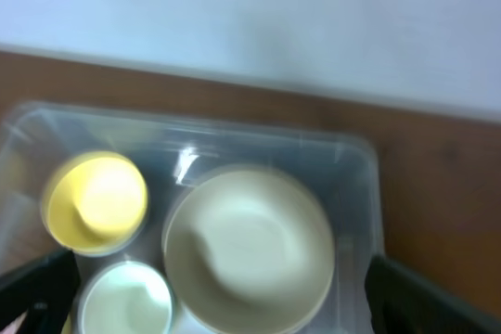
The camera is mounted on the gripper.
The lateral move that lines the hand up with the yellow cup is 0.16 meters left.
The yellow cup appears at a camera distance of 0.38 meters.
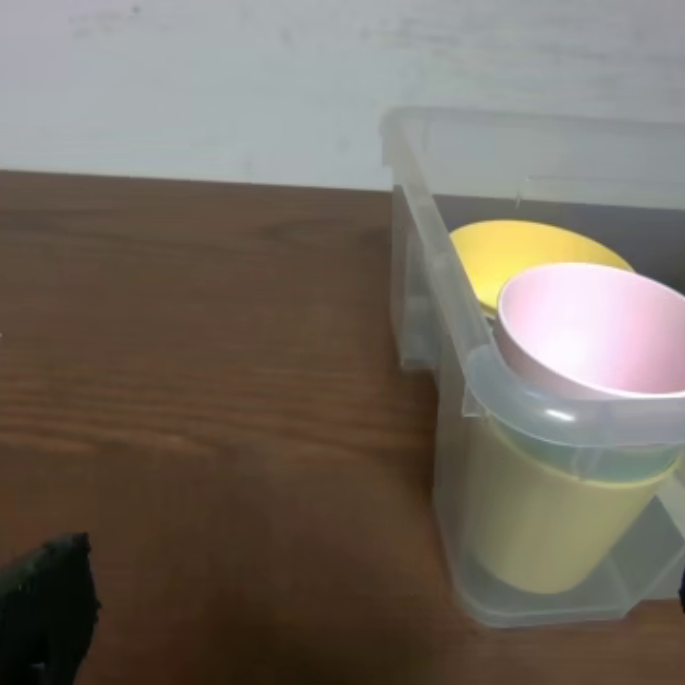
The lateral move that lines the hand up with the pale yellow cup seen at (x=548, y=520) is 0.06 meters right.
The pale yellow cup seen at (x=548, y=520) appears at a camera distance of 0.22 meters.
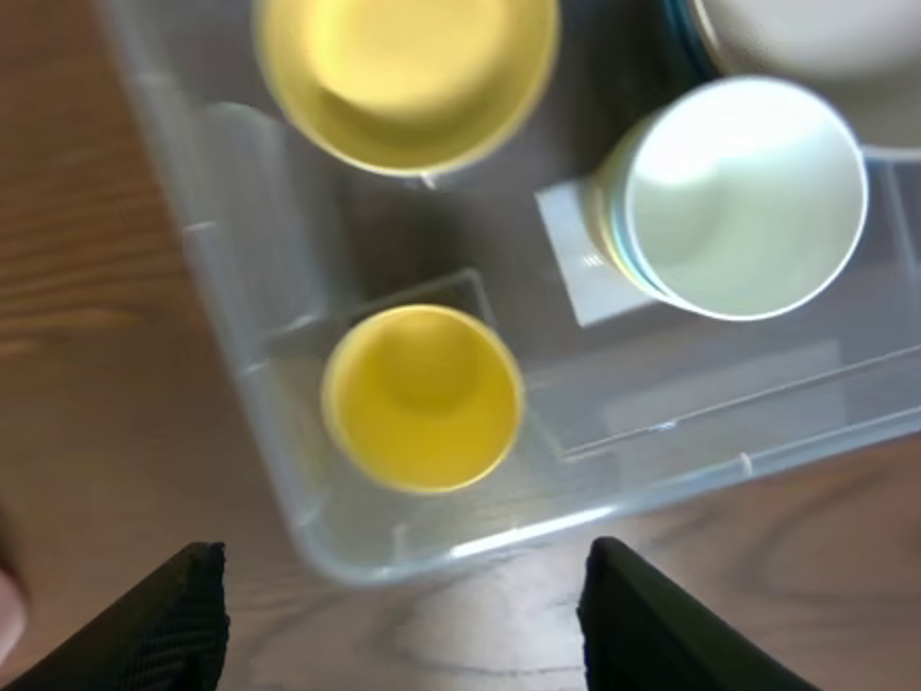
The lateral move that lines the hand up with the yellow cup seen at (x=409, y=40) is 0.01 meters right.
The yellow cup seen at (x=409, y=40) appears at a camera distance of 0.31 meters.
